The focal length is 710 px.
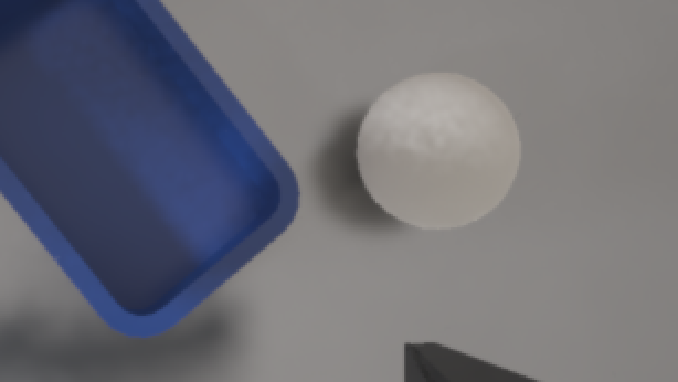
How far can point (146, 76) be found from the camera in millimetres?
256

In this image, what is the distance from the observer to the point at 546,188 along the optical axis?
1.031 ft

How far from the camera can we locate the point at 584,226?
0.319m

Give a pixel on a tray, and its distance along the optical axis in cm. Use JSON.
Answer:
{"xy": [104, 131], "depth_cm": 24.9}

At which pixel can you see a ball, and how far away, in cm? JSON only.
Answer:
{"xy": [438, 151], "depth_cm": 23.7}

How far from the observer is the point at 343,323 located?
0.277 m

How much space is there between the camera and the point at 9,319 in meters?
0.235
